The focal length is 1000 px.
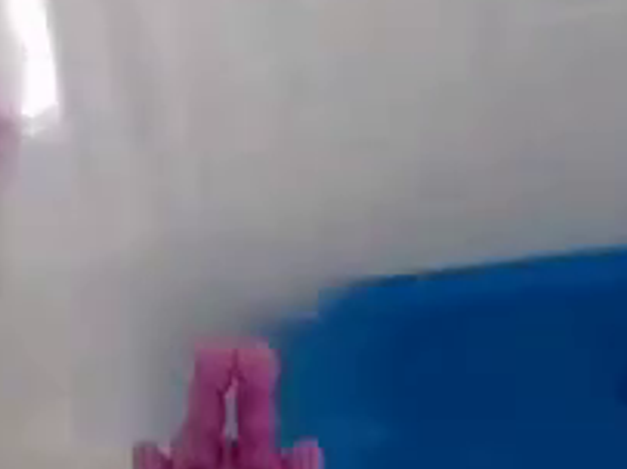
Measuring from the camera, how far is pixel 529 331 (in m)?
0.231

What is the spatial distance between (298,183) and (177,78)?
0.033 metres

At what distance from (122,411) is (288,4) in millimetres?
88

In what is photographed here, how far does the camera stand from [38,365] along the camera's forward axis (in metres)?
0.187

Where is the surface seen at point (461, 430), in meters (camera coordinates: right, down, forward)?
(0.032, 0.043, 0.224)

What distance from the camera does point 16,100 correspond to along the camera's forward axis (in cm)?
18.5

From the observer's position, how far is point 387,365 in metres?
0.216

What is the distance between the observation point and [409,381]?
0.218 meters

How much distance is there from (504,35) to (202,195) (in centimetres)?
7.7

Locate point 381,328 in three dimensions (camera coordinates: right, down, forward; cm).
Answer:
(1.3, 2.0, 21.5)

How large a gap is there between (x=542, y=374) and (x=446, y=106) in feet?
0.207

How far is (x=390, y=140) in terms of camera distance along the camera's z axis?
0.220 m

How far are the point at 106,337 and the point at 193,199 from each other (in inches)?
1.29

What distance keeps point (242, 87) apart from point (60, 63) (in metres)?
0.037

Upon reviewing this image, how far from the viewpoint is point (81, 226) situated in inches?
7.51

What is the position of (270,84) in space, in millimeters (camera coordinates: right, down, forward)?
(-10, -30, 208)

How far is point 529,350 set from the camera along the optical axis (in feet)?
0.758

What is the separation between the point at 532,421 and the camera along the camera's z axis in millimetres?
232
